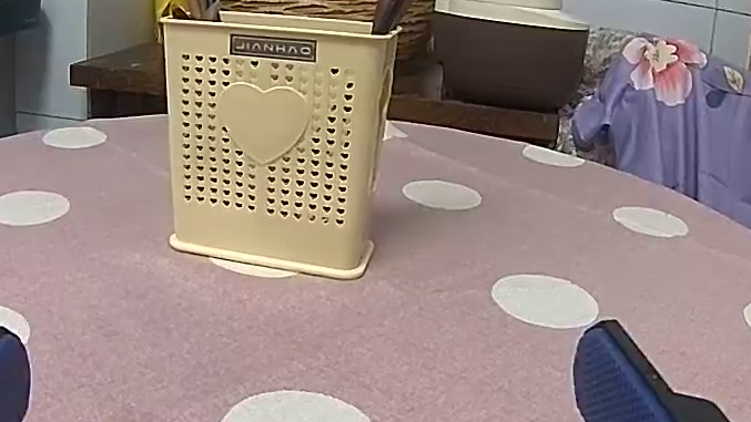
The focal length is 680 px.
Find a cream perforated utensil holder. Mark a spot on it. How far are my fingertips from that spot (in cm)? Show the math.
Where the fingertips would meet: at (307, 322), depth ≈ 12.9 cm
Cream perforated utensil holder: at (278, 102), depth ≈ 40.6 cm
Ahead = object depth - fingertip depth = 40.6 - 12.9 = 27.7 cm
Right of the fingertips ≈ -1.5 cm
Down from the fingertips ≈ -5.6 cm
Distance = √(ahead² + right² + down²) = √(27.7² + (-1.5)² + (-5.6)²) = 28.3 cm
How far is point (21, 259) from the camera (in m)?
0.418
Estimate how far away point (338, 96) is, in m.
0.396
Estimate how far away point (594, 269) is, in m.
0.447
